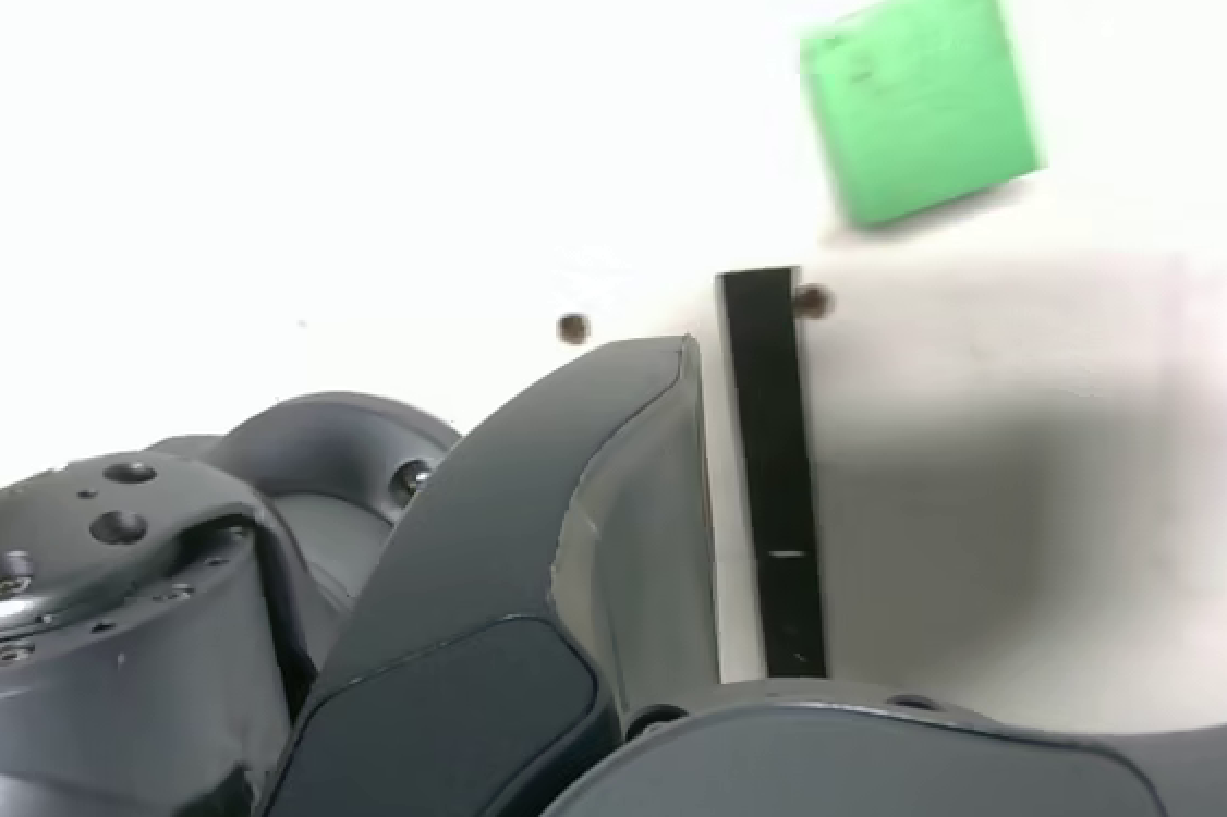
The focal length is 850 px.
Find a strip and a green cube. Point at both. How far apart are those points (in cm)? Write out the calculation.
Strip: pixel (772, 473), depth ~ 23.6 cm
Green cube: pixel (920, 94), depth ~ 16.5 cm
Difference across the image ~ 8.1 cm
Depth difference = 23.6 - 16.5 = 7.1 cm
Distance = sqrt(difference across the image**2 + depth difference**2) = sqrt(8.1**2 + 7.1**2) = 10.8 cm
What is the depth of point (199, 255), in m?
0.23
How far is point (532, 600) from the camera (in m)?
0.07
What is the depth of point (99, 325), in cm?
24.5
